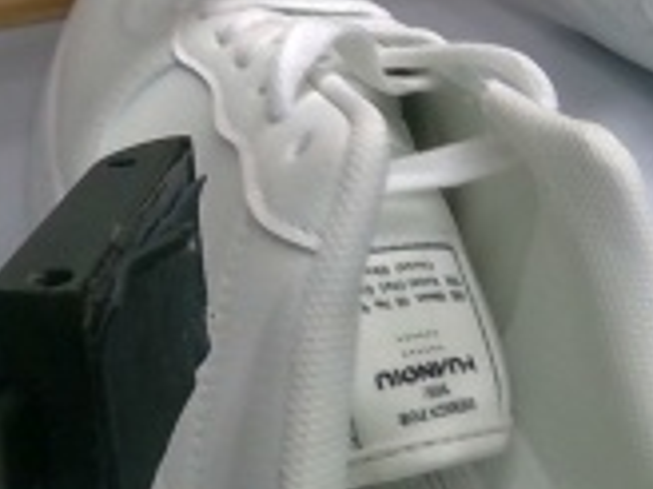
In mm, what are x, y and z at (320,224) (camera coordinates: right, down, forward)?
(-1, -3, 125)

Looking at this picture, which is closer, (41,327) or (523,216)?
(41,327)

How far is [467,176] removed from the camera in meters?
0.177

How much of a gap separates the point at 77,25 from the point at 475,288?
0.119 meters

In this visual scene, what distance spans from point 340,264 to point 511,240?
0.070 metres

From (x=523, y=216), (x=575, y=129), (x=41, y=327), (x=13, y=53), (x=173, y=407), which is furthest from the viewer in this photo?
(x=13, y=53)

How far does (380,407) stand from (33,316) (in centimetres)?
9.9

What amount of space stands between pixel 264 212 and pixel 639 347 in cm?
6.9

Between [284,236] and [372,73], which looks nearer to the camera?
[284,236]

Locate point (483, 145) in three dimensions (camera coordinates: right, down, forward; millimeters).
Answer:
(32, -20, 175)

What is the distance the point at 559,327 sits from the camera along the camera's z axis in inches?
6.52

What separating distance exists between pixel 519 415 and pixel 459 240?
39mm

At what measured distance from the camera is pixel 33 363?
0.076 meters

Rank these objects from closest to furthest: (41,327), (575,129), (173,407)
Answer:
1. (41,327)
2. (173,407)
3. (575,129)

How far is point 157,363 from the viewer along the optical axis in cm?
9.0

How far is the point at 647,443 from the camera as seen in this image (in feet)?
0.478

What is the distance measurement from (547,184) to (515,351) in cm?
4.2

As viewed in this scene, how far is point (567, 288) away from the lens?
0.521ft

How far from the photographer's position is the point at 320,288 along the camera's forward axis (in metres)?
0.121

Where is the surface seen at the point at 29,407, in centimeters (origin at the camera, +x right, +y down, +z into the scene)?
(-2.6, 1.4, 7.7)

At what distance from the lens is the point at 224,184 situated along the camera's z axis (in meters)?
0.156

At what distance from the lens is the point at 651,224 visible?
0.473 ft

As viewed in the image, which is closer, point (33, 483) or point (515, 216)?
point (33, 483)
